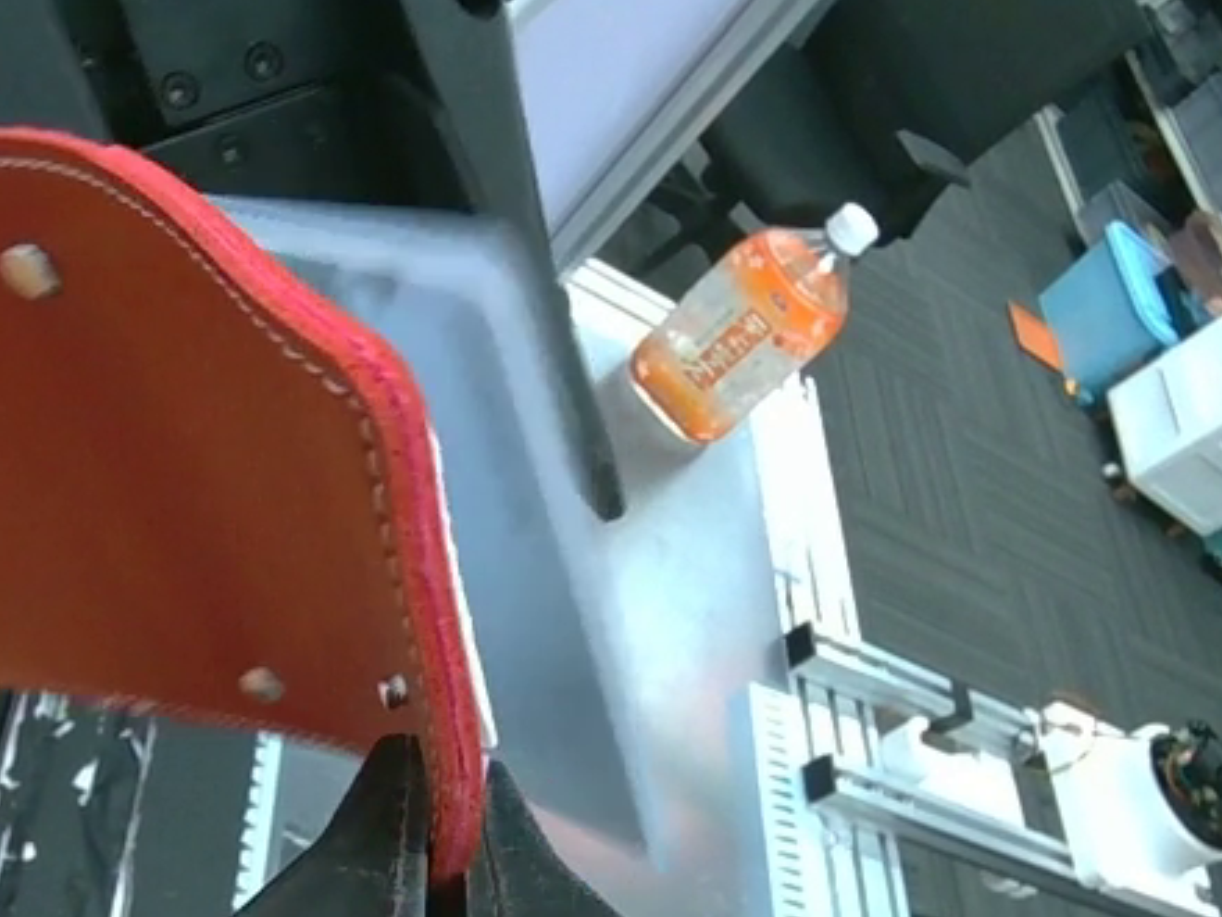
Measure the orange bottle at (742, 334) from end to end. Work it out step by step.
Actual size: about 20.2 cm
Opposite edges: (659, 418), (865, 211)
Apparent size = sqrt((865 - 659)^2 + (418 - 211)^2) = 292 px
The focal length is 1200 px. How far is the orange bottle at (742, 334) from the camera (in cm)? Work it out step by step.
Depth = focal length * actual size / apparent size = 1200 * 20.2 / 292 = 83.0 cm
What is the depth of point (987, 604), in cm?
277.8
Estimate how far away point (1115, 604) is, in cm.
315.4
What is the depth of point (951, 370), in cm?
331.1
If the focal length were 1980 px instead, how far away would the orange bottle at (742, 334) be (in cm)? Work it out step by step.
Depth = focal length * actual size / apparent size = 1980 * 20.2 / 292 = 137.0 cm
